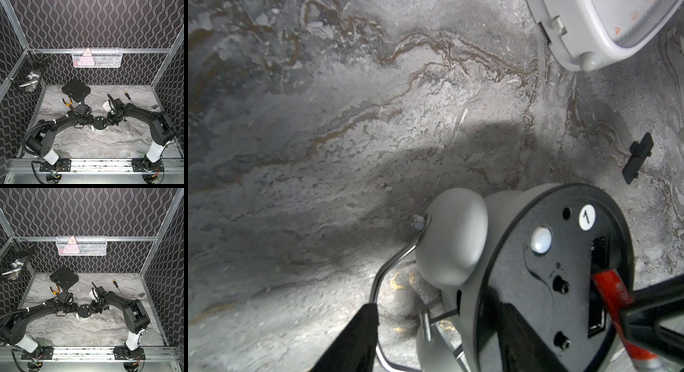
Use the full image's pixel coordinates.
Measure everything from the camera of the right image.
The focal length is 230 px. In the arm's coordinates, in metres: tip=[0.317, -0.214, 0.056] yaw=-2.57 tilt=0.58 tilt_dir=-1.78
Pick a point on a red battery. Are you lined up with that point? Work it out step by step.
Red battery: at (613, 290)
Spot straight below the gripper: (406, 275)
Offset right in the picture: about 0.100 m
Offset up in the picture: about -0.004 m
Picture right, in the arm's axes = (cos(yaw), sin(yaw)) = (cos(-2.57), sin(-2.57)) = (-0.841, -0.541)
Picture up, in the arm's axes = (-sin(yaw), cos(yaw)) = (0.541, -0.841)
Move = offset right * picture right + offset up * picture up = 0.100 * (-0.841, -0.541) + (-0.004) * (0.541, -0.841) = (-0.086, -0.051) m
Goal = tip + move = (0.317, -0.214) + (-0.086, -0.051) = (0.231, -0.265) m
Distance to move = sqrt((-0.086)^2 + (-0.051)^2) = 0.100 m
Lined up (within 0.02 m)? 0.100 >= 0.02, so no
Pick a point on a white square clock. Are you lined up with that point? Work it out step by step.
White square clock: at (602, 31)
Spot straight below the gripper: (406, 275)
Offset right in the picture: about 0.109 m
Offset up in the picture: about 0.137 m
Picture right, in the arm's axes = (cos(yaw), sin(yaw)) = (cos(-2.57), sin(-2.57)) = (-0.841, -0.541)
Picture up, in the arm's axes = (-sin(yaw), cos(yaw)) = (0.541, -0.841)
Move = offset right * picture right + offset up * picture up = 0.109 * (-0.841, -0.541) + 0.137 * (0.541, -0.841) = (-0.018, -0.174) m
Goal = tip + move = (0.317, -0.214) + (-0.018, -0.174) = (0.299, -0.388) m
Distance to move = sqrt((-0.018)^2 + (-0.174)^2) = 0.175 m
Lined up (within 0.02 m)? 0.175 >= 0.02, so no
